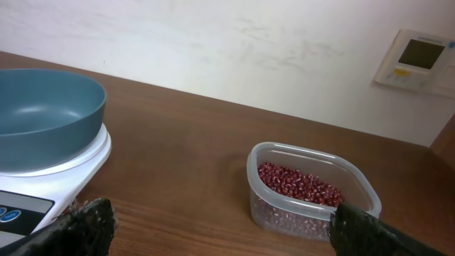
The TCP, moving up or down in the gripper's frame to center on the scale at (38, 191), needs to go 9.7 cm down.
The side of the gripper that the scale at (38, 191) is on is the left.
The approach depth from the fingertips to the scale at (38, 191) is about 12.5 cm.
